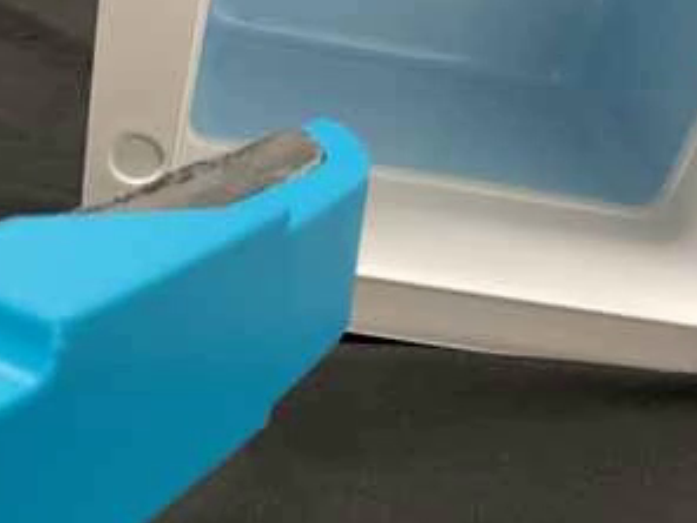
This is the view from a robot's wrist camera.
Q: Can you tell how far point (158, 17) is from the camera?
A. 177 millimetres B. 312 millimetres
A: B. 312 millimetres
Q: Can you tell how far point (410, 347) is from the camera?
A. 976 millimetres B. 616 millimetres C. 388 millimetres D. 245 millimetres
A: C. 388 millimetres
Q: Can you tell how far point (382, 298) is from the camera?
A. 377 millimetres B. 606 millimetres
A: A. 377 millimetres
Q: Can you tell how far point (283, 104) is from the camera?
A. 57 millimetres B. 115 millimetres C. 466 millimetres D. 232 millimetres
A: C. 466 millimetres
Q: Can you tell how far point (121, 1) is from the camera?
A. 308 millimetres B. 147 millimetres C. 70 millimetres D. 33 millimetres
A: A. 308 millimetres
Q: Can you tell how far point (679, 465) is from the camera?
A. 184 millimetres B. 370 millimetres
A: B. 370 millimetres
